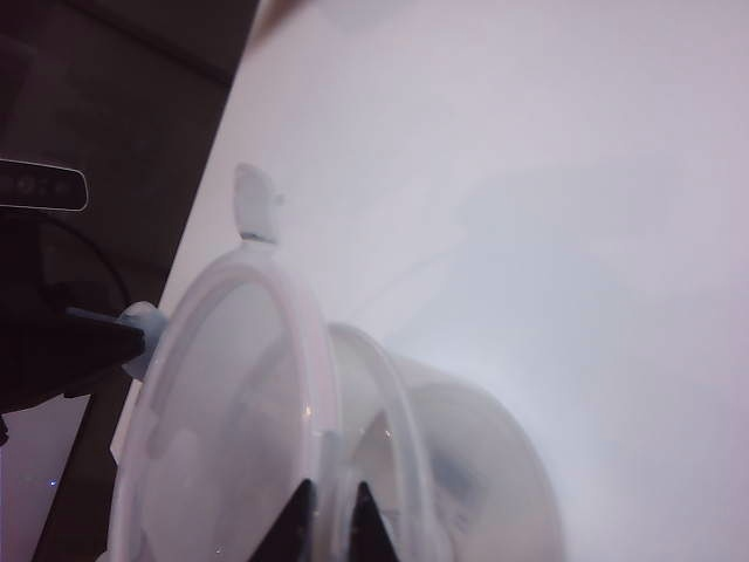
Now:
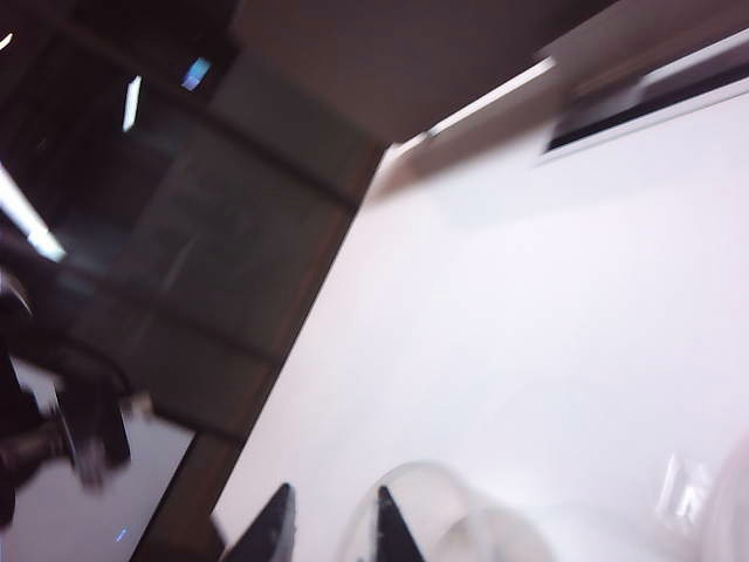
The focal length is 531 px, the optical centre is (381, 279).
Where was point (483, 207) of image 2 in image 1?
out of view
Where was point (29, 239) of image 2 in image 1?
out of view
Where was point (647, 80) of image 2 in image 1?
out of view
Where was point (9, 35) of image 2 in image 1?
out of view
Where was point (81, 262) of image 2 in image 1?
out of view
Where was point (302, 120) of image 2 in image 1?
out of view
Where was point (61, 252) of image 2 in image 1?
out of view
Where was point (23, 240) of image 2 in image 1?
out of view
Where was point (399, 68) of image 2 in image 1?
out of view
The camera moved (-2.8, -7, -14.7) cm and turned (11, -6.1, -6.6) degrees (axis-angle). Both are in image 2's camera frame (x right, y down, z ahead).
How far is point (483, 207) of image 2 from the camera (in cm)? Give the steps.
Match in image 1: out of view, so can't triangulate
Depth by eye ≈ 61.6 cm
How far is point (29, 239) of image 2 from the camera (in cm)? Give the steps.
Match in image 1: out of view, so can't triangulate
Depth by eye ≈ 242.7 cm
